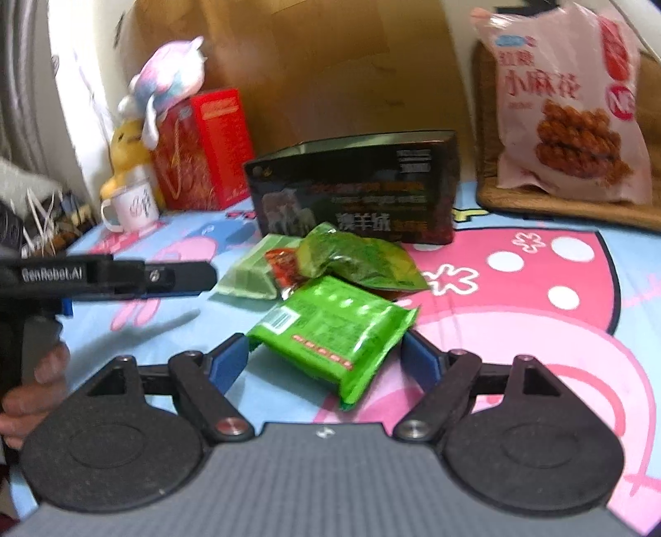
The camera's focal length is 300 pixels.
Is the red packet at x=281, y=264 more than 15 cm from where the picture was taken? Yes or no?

yes

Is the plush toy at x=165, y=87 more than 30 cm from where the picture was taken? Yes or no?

yes

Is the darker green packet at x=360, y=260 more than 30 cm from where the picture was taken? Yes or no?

no

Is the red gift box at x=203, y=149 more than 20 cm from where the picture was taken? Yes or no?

yes

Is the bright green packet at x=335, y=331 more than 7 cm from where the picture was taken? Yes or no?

yes

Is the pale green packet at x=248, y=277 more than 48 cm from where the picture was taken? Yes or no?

no

